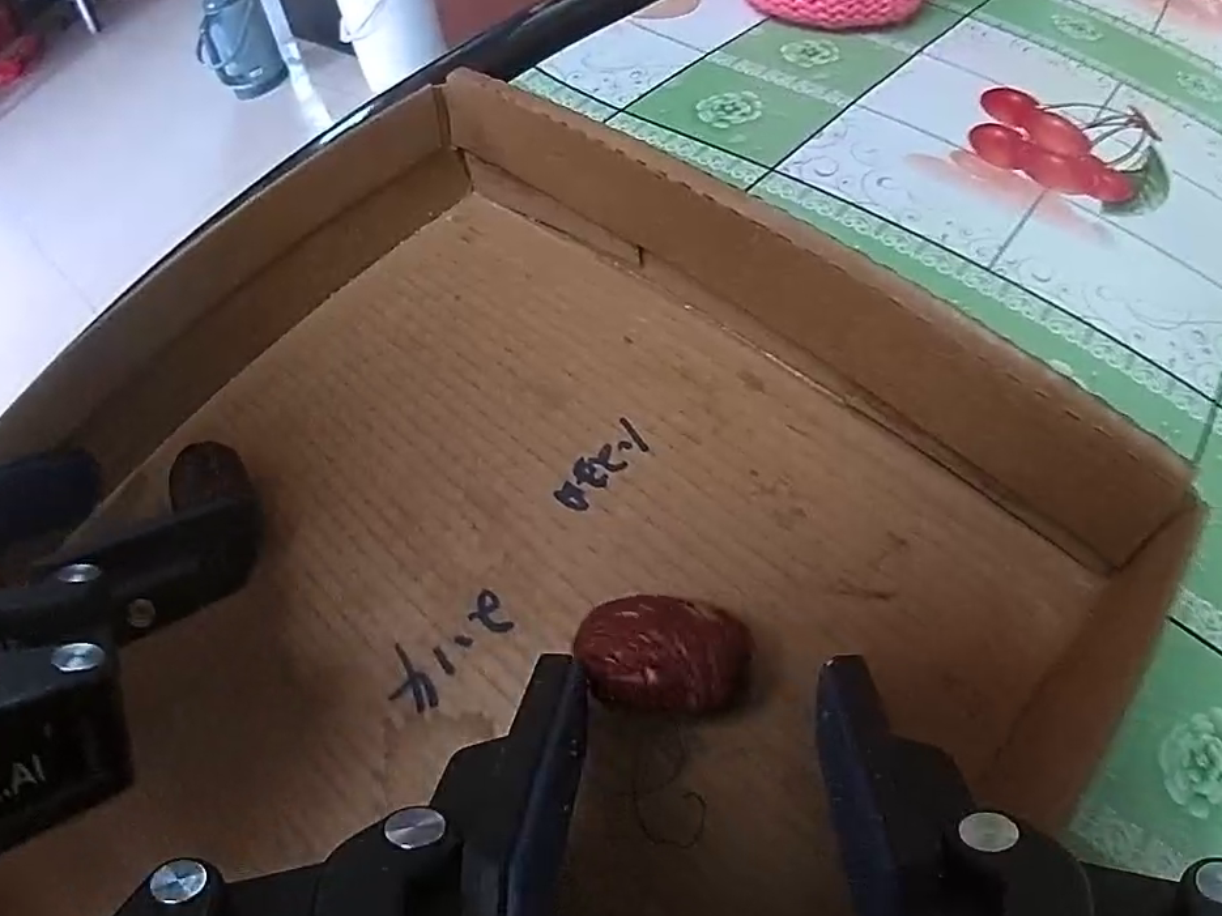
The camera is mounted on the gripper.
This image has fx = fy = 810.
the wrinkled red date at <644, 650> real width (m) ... 0.019
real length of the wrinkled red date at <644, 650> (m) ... 0.028
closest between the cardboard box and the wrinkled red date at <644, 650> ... wrinkled red date
